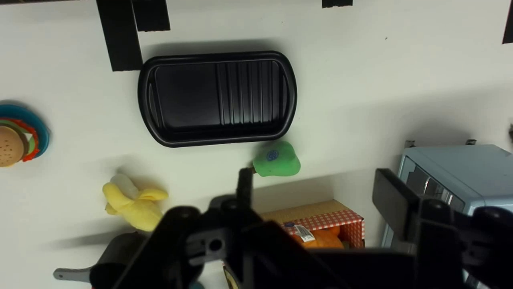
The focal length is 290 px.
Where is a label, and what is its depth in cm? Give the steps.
Position in the image: (303, 233)
Edge pixels: (295, 225), (310, 240)
Size in pixels = √((310 - 295)² + (240 - 225)²) = 21 px
True size ≈ 3.7 cm
Distance from the camera = focal length · true size / size in pixels = 290 · 3.7 / 21 = 51.1 cm
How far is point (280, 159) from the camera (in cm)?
50.8
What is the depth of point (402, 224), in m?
0.132
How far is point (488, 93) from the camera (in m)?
0.562
